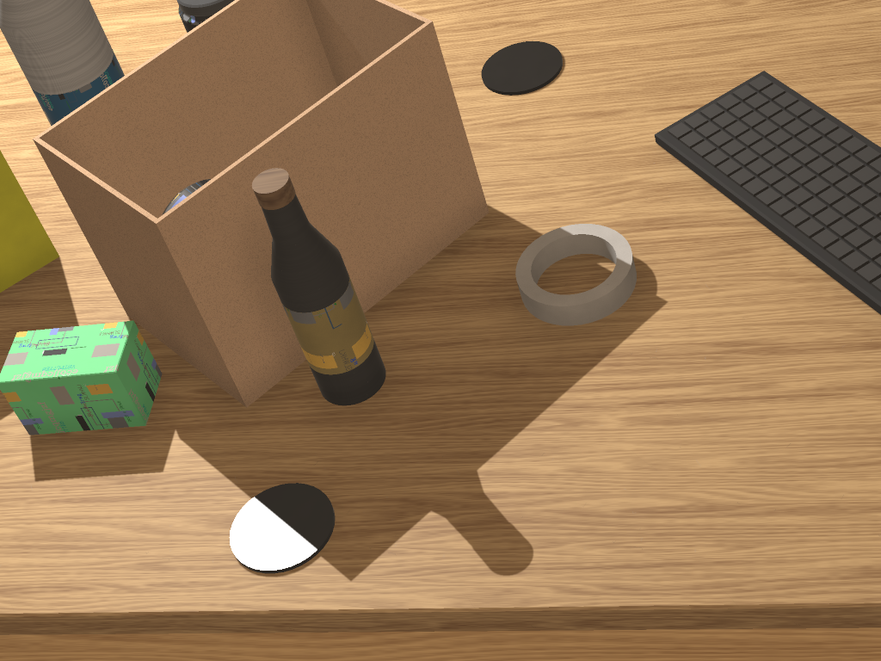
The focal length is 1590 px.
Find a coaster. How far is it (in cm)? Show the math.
Location: (521, 68)
Endpoints: (482, 78), (562, 58)
Size in pixels = sqrt((562 - 482)^2 + (78 - 58)^2) = 82 px
True size ≈ 8.5 cm
Depth = focal length * true size / size in pixels = 1590 * 8.5 / 82 = 164.8 cm
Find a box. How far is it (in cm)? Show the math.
Location: (80, 378)
Endpoints: (76, 326), (85, 430)
Size in pixels = sqrt((85 - 76)^2 + (430 - 326)^2) = 104 px
True size ≈ 9.3 cm
Depth = focal length * true size / size in pixels = 1590 * 9.3 / 104 = 142.2 cm
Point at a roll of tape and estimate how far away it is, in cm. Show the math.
Location: (584, 301)
Endpoints: (518, 289), (634, 260)
Size in pixels = sqrt((634 - 518)^2 + (289 - 260)^2) = 120 px
True size ≈ 10.3 cm
Depth = focal length * true size / size in pixels = 1590 * 10.3 / 120 = 136.5 cm
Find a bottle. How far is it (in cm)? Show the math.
Location: (318, 297)
Endpoints: (280, 299), (346, 273)
Size in pixels = sqrt((346 - 280)^2 + (299 - 273)^2) = 71 px
True size ≈ 5.8 cm
Depth = focal length * true size / size in pixels = 1590 * 5.8 / 71 = 129.9 cm
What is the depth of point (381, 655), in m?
2.19
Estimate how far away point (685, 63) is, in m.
1.59
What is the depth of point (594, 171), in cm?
151.2
